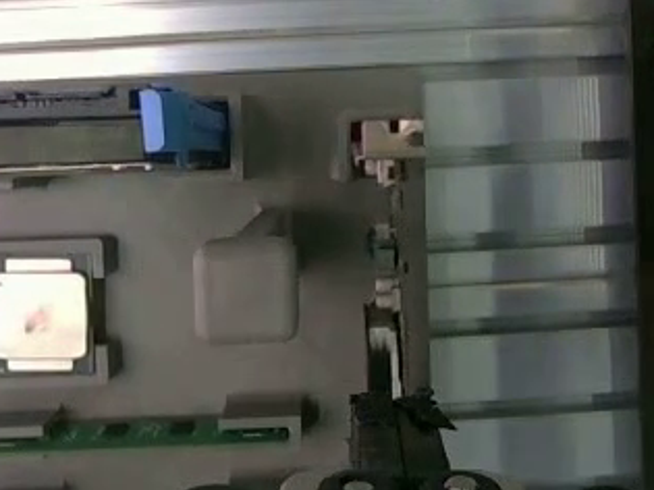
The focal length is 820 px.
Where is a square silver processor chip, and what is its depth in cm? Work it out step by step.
Location: (38, 308)
Edge pixels: (38, 273), (38, 370)
Size in the image = 370 − 273 = 97 px
Physical size ≈ 4.3 cm
Depth = focal length × physical size / size in the image = 820 × 4.3 / 97 = 36.4 cm
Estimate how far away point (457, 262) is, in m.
0.384
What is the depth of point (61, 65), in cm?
37.7
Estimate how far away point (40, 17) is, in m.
0.376
